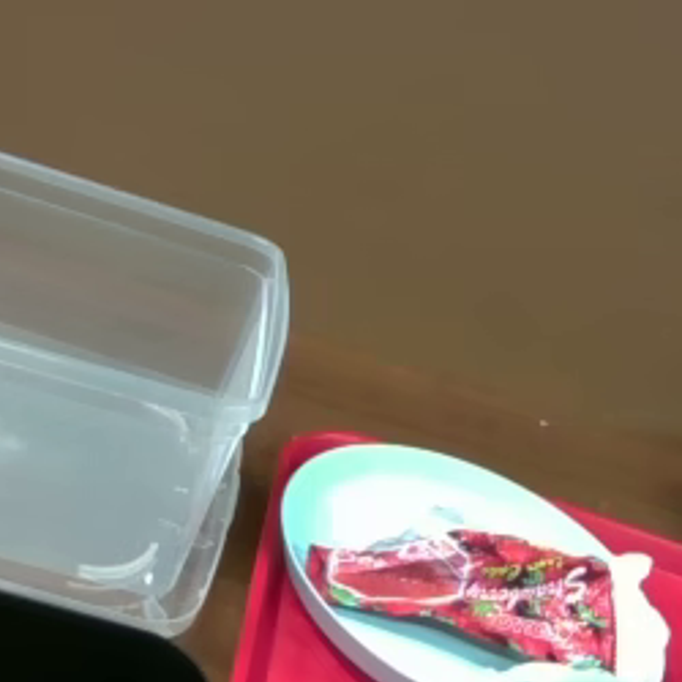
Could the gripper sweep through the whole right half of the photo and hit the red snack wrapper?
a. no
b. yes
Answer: b
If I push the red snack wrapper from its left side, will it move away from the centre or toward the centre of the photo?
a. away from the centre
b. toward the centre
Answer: a
